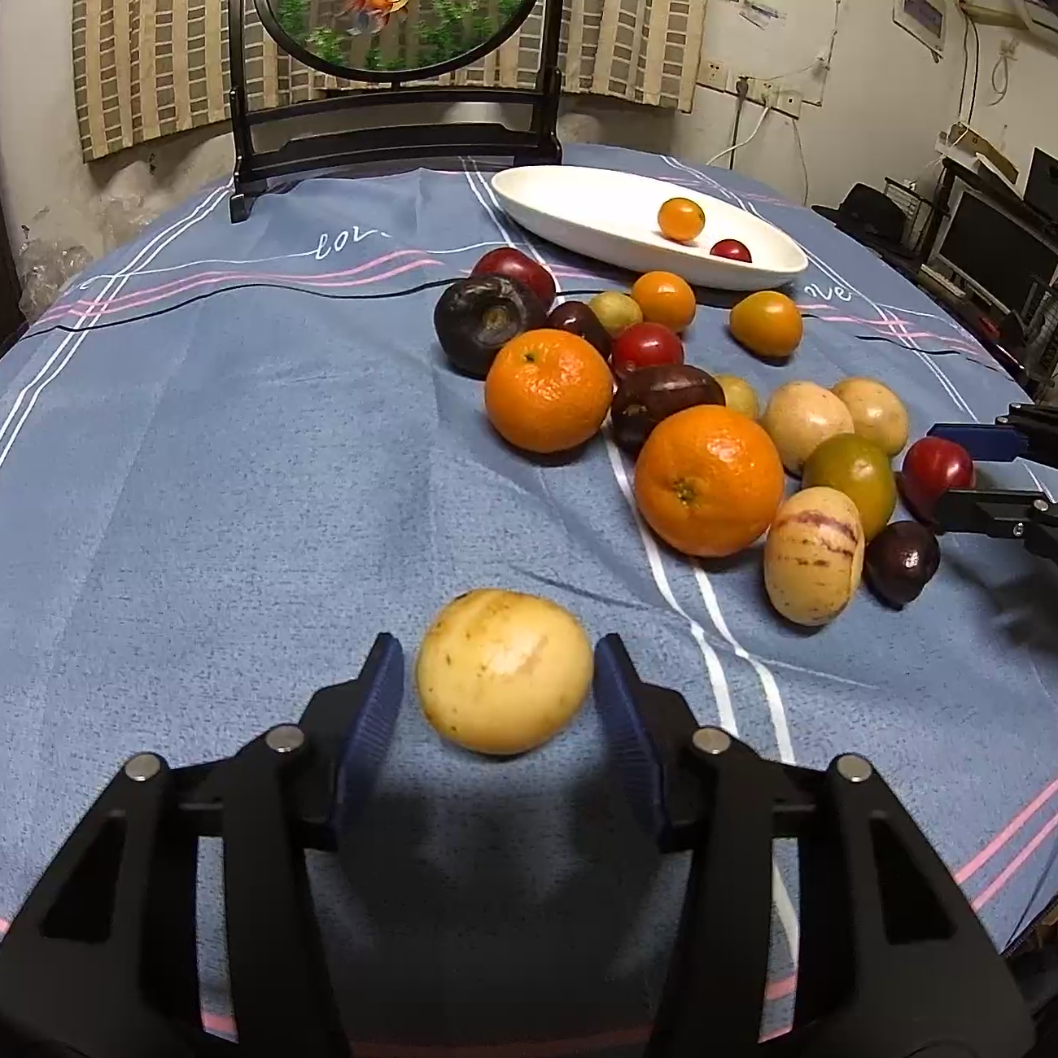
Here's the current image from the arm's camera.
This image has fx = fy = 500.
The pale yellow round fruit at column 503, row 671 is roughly 37 mm across.
